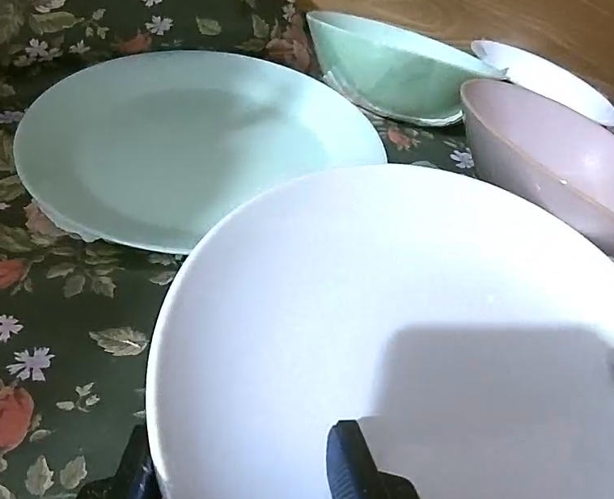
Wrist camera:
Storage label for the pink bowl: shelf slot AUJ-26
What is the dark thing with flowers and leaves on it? It is a floral-patterned cloth.
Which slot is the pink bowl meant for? Shelf slot AUJ-26.
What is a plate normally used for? Serving or holding food.
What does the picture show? Plates and bowls in white, mint green and pink sit on a dark floral cloth, with black gripper fingers at the bottom edge.
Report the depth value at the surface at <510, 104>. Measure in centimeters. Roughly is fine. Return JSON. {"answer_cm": 28}
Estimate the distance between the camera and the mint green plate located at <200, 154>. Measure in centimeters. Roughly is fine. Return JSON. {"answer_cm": 24}
